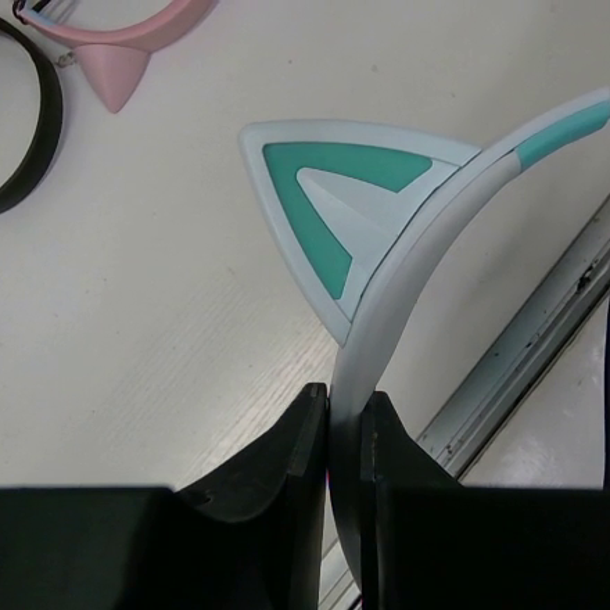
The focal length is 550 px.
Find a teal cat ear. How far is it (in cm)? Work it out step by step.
Pixel: (338, 186)
Edge pixels: (244, 129), (397, 237)
Span in pixels = sqrt((397 - 244)^2 + (237 - 129)^2) = 187 px
Real span ≈ 4.0 cm
Depth = focal length * real span / span in pixels = 550 * 4.0 / 187 = 11.8 cm
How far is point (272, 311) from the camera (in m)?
0.404
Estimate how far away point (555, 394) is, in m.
0.393
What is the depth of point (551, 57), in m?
0.403
